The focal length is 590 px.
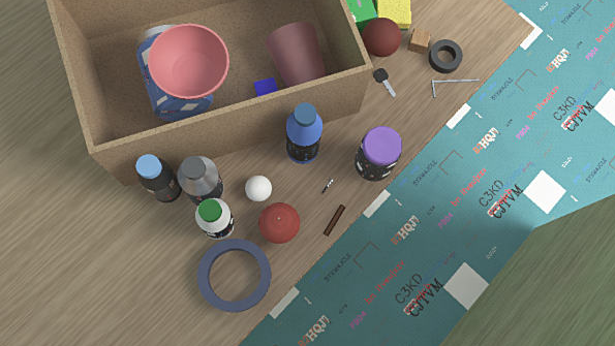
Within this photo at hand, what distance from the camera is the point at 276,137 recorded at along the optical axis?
3.098ft

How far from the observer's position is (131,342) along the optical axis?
863 mm

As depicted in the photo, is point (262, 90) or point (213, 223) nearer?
point (213, 223)

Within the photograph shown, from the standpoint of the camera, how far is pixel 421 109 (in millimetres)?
969

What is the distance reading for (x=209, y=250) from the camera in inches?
34.46

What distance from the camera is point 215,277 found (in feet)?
2.918

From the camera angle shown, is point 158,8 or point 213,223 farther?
point 158,8

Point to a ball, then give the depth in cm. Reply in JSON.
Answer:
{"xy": [258, 188], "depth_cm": 88.6}

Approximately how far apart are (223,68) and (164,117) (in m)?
0.127

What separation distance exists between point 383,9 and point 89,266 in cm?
61.0

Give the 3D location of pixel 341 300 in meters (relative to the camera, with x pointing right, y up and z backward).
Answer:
(0.091, -0.336, -1.572)

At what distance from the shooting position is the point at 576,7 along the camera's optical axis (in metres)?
1.831

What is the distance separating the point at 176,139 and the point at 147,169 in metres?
0.054

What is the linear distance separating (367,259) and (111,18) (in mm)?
937

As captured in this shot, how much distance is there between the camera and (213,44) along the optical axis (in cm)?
85.9

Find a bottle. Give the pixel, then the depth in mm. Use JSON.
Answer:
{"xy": [158, 178], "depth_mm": 813}

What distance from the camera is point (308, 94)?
814 millimetres

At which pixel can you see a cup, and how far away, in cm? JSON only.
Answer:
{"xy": [296, 53], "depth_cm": 90.0}

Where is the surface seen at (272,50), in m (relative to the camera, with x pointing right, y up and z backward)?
(-0.054, 0.190, -0.923)
